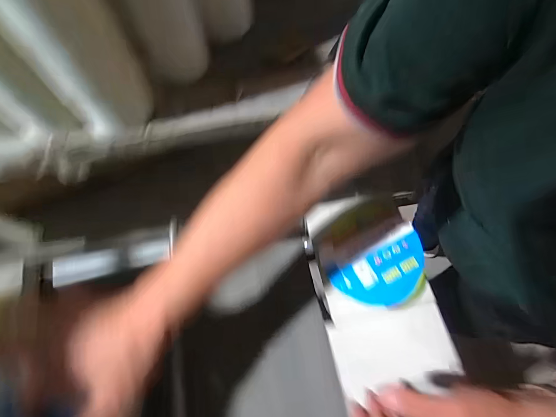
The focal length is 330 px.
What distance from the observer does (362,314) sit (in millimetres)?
417

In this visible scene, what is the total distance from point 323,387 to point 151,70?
28.61 inches

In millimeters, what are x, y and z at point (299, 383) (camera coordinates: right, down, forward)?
(28, 223, 422)

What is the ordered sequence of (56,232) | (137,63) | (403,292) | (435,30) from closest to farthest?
(435,30), (403,292), (137,63), (56,232)

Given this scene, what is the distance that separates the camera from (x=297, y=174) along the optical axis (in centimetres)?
27.9

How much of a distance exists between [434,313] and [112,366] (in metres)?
0.357

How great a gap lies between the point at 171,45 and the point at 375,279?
2.129 feet

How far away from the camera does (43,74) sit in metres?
0.540

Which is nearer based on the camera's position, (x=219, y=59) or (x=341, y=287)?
(x=341, y=287)

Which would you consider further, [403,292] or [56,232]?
[56,232]

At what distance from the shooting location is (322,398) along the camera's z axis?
16.27 inches

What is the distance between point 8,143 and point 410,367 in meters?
0.822

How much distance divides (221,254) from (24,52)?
49.4 cm

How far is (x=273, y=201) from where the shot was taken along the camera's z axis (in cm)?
28.2

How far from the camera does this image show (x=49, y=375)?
0.271 m

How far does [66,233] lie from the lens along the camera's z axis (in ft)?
3.572

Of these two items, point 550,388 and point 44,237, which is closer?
point 550,388

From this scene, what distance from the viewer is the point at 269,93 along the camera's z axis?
27.32 inches

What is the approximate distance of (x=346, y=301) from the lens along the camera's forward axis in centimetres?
42.2

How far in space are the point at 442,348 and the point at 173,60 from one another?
0.755 meters

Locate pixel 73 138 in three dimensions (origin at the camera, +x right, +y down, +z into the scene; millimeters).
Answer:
(-418, -143, 676)

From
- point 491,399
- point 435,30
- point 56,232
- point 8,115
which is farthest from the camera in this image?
point 56,232

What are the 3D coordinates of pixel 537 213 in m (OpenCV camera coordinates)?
(0.173, 0.003, 0.221)
